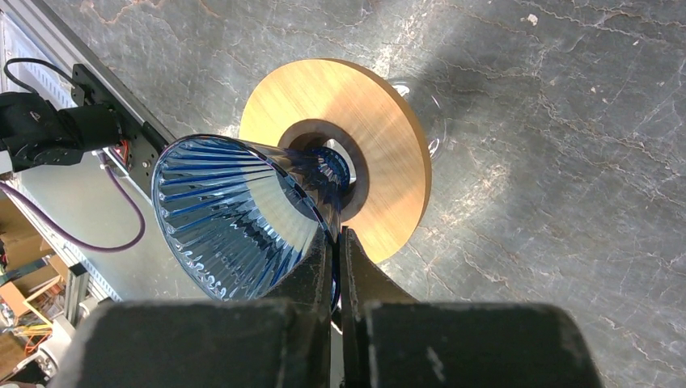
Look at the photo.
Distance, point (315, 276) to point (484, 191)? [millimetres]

246

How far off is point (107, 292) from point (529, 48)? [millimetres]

909

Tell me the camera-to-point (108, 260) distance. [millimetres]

721

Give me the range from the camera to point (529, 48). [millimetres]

247

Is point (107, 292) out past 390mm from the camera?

yes

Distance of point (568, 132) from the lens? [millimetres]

254

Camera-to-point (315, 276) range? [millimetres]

92

